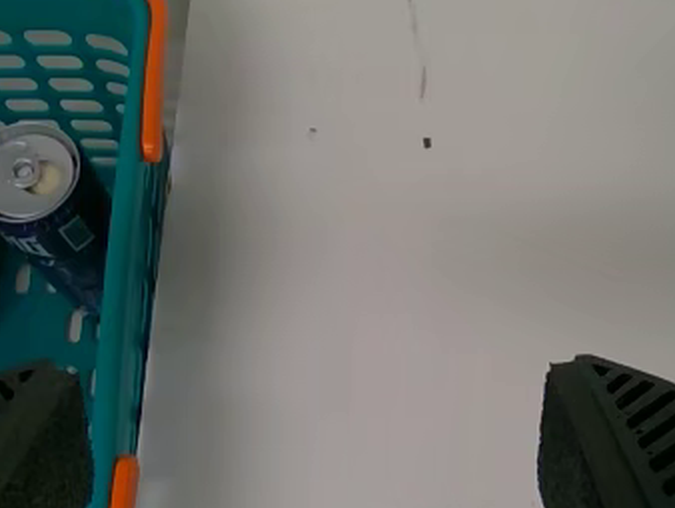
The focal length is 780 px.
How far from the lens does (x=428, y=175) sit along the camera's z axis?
0.389 metres

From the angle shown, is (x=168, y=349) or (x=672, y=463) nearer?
(x=672, y=463)

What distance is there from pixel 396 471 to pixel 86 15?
10.84 inches

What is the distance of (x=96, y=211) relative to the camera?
0.400 metres

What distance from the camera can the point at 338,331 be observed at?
358 millimetres

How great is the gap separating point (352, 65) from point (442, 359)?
0.539ft

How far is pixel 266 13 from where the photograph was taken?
430mm

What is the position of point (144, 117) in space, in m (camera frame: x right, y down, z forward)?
(-0.079, -0.056, 0.329)

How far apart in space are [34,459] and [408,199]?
29.9 centimetres

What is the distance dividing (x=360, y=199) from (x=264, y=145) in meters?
0.057

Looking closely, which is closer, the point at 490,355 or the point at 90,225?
the point at 490,355

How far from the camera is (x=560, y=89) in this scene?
0.406 metres

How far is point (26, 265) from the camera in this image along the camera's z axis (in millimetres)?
529

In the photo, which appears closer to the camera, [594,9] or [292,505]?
[292,505]

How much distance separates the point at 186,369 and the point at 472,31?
9.11 inches

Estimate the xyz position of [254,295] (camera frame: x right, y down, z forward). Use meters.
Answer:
(-0.039, 0.020, 0.367)

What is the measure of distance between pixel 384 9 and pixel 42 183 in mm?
199

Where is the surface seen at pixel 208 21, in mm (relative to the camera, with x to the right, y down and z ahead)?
(-69, -124, 430)

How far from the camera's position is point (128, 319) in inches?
12.07

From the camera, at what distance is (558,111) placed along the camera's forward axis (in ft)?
1.317

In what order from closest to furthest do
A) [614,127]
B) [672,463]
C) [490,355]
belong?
[672,463] → [490,355] → [614,127]

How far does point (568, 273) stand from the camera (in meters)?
0.366

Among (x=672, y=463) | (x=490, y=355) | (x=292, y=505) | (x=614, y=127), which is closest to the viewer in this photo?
(x=672, y=463)
